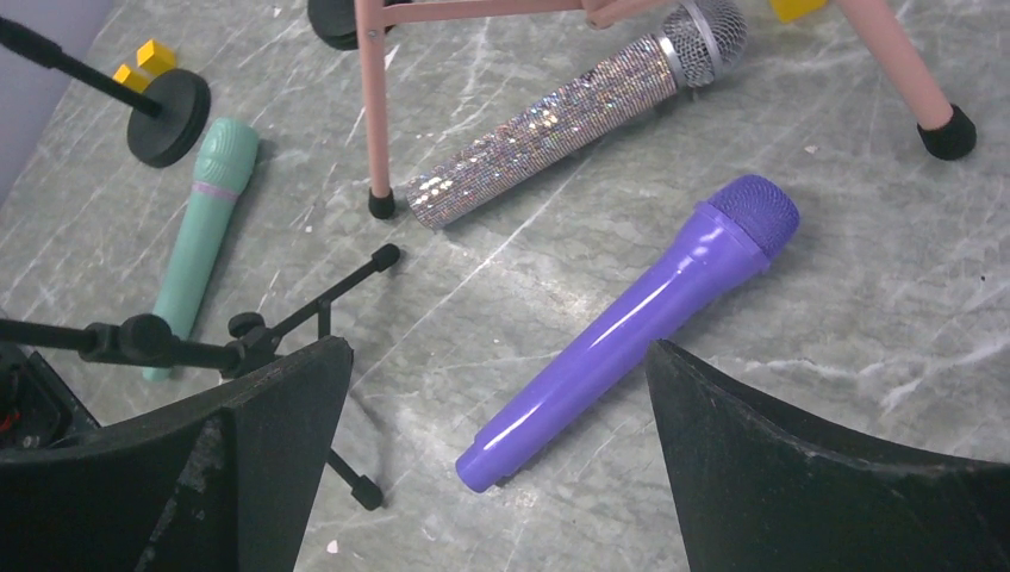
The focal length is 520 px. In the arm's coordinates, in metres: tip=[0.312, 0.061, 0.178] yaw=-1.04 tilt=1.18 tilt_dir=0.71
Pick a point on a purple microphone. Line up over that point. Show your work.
Purple microphone: at (737, 231)
Going straight down, the gripper lands at: (613, 386)
Gap right in the image ≈ 0.070 m
Gap up in the image ≈ 0.070 m
Image right, in the arm's axes = (cos(yaw), sin(yaw)) = (cos(-1.04), sin(-1.04)) = (0.506, -0.862)
Image up, in the arm's axes = (-sin(yaw), cos(yaw)) = (0.862, 0.506)
Move = gap right · image right + gap up · image up = 0.070 · (0.506, -0.862) + 0.070 · (0.862, 0.506) = (0.096, -0.025) m
Goal = tip + move = (0.312, 0.061) + (0.096, -0.025) = (0.408, 0.036) m
Length of the move = √(0.096² + (-0.025)²) = 0.099 m
Lined up already (within 0.02 m)? 0.099 ≥ 0.02, so no
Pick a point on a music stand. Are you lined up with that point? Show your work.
Music stand: at (373, 24)
Going straight down, the gripper lands at: (613, 386)
Gap right in the image ≈ -0.088 m
Gap up in the image ≈ 0.174 m
Image right, in the arm's axes = (cos(yaw), sin(yaw)) = (cos(-1.04), sin(-1.04)) = (0.506, -0.862)
Image up, in the arm's axes = (-sin(yaw), cos(yaw)) = (0.862, 0.506)
Move = gap right · image right + gap up · image up = -0.088 · (0.506, -0.862) + 0.174 · (0.862, 0.506) = (0.105, 0.164) m
Goal = tip + move = (0.312, 0.061) + (0.105, 0.164) = (0.417, 0.225) m
Length of the move = √(0.105² + 0.164²) = 0.195 m
Lined up (within 0.02 m)? 0.195 ≥ 0.02, so no
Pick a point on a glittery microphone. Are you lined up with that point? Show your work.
Glittery microphone: at (681, 56)
Going straight down, the gripper lands at: (613, 386)
Gap right in the image ≈ 0.053 m
Gap up in the image ≈ 0.181 m
Image right, in the arm's axes = (cos(yaw), sin(yaw)) = (cos(-1.04), sin(-1.04)) = (0.506, -0.862)
Image up, in the arm's axes = (-sin(yaw), cos(yaw)) = (0.862, 0.506)
Move = gap right · image right + gap up · image up = 0.053 · (0.506, -0.862) + 0.181 · (0.862, 0.506) = (0.183, 0.046) m
Goal = tip + move = (0.312, 0.061) + (0.183, 0.046) = (0.495, 0.107) m
Length of the move = √(0.183² + 0.046²) = 0.189 m
Lined up (within 0.02 m)? 0.189 ≥ 0.02, so no
